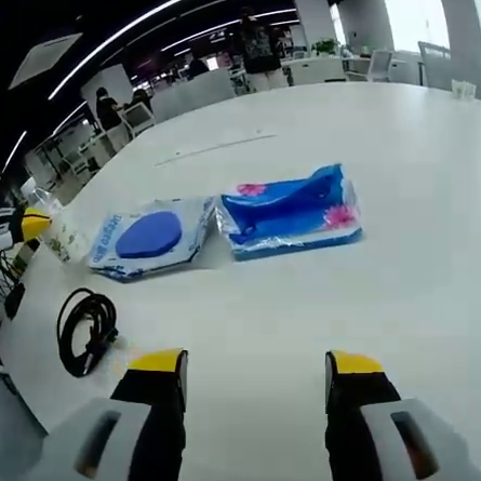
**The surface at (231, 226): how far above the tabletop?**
1.9 centimeters

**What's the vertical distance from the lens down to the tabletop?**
16.3 centimeters

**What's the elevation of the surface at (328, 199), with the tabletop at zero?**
1.5 centimeters

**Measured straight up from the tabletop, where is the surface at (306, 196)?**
2.3 centimeters

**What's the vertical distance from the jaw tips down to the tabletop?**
3.1 centimeters

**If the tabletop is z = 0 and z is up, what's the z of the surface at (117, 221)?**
1.7 centimeters

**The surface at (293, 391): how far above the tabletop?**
0.0 centimeters

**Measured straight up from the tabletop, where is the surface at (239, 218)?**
1.7 centimeters

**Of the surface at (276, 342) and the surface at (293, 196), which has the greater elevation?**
the surface at (293, 196)

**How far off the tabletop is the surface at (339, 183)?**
3.2 centimeters

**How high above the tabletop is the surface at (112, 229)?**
1.6 centimeters

